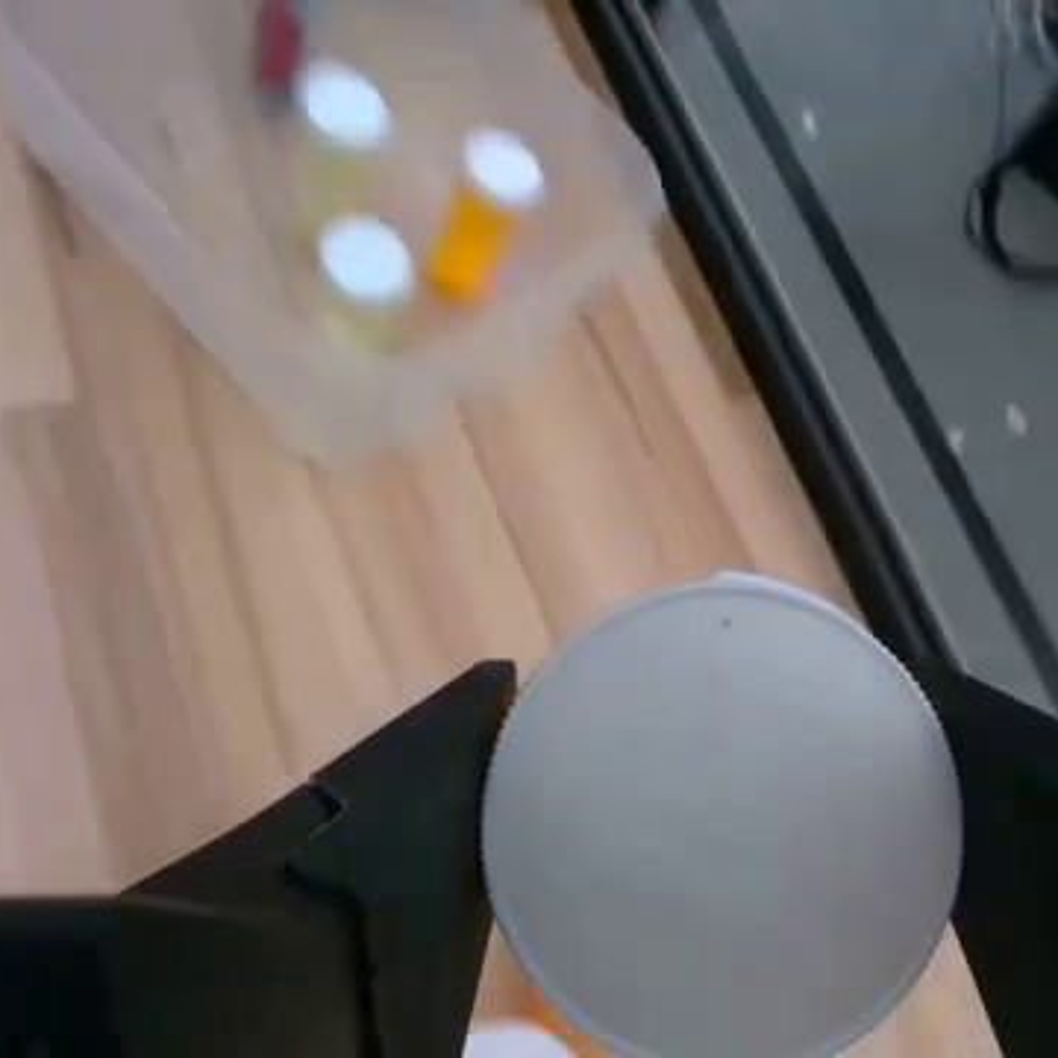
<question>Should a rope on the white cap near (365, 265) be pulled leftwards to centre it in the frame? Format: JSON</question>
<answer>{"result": "no"}</answer>
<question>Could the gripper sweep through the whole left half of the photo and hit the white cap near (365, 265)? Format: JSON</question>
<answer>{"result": "yes"}</answer>
